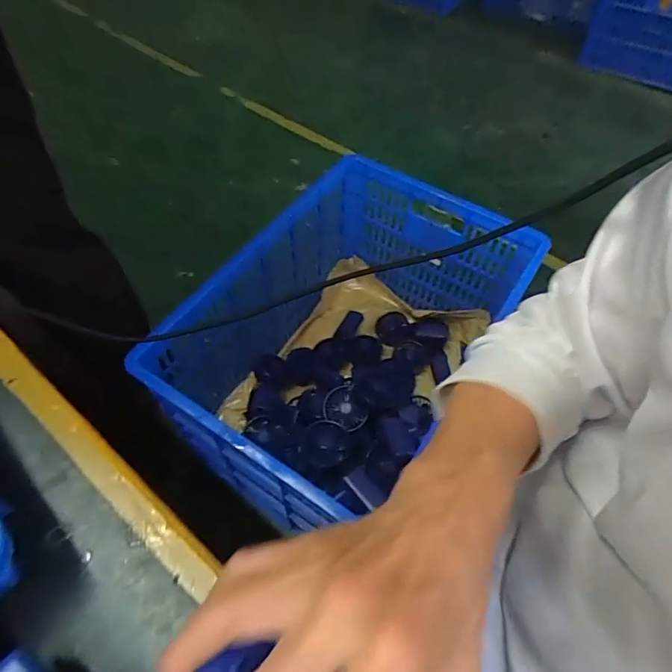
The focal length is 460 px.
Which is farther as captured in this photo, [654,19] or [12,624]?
[654,19]

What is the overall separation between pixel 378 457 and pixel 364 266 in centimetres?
53.4

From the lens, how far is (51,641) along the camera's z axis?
0.254m

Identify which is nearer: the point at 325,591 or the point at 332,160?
the point at 325,591

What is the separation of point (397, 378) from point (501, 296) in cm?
29.7

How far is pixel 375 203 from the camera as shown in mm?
1018

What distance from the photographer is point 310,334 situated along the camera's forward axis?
3.684ft

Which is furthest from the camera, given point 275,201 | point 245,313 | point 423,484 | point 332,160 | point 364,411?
point 332,160

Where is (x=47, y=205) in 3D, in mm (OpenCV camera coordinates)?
(-419, -189, 671)

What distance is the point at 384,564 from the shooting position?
0.196 metres

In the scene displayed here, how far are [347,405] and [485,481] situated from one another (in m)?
0.640

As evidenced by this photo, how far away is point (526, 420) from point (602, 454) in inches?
4.29

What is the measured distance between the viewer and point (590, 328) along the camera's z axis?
0.290 meters

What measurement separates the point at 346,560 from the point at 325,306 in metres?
1.010

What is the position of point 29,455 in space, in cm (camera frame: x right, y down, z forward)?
(-20.0, 7.8, 30.2)

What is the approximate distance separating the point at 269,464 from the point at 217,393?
381 mm

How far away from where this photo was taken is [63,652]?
0.252m

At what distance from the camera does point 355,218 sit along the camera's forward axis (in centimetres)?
105.3

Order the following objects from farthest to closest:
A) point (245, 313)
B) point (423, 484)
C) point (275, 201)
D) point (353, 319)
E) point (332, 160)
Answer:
point (332, 160)
point (275, 201)
point (353, 319)
point (245, 313)
point (423, 484)

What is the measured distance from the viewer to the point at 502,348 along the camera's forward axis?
0.338 meters

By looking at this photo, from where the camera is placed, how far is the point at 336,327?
1141 mm

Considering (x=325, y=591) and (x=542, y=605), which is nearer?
(x=325, y=591)

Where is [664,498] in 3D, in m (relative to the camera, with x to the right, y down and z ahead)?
(0.153, 0.076, 0.216)
